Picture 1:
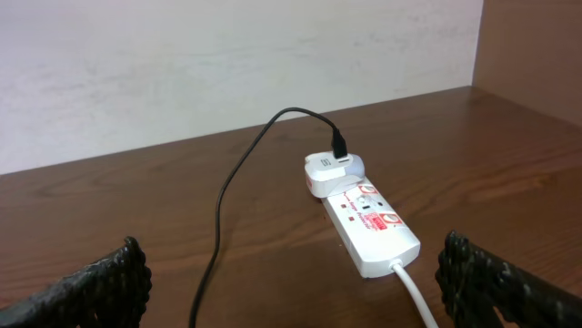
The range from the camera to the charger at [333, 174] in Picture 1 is 0.34 meters.
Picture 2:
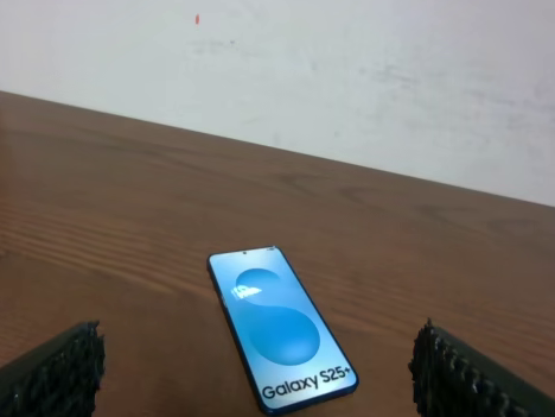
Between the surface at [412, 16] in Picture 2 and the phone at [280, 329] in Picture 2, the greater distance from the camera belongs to the surface at [412, 16] in Picture 2.
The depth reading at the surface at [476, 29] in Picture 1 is 0.62 meters.
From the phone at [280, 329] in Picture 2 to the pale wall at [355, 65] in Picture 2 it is 0.40 meters.
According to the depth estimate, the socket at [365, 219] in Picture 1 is 0.31 meters from the camera.
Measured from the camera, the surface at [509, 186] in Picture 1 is 0.36 meters away.
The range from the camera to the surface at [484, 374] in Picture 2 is 0.07 meters.
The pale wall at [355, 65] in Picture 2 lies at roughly 0.55 meters from the camera.
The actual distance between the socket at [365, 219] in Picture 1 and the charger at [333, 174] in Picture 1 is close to 0.06 meters.
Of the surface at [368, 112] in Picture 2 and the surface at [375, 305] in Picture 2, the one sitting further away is the surface at [368, 112] in Picture 2.
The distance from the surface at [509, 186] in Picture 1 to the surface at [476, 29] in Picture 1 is 0.42 meters.
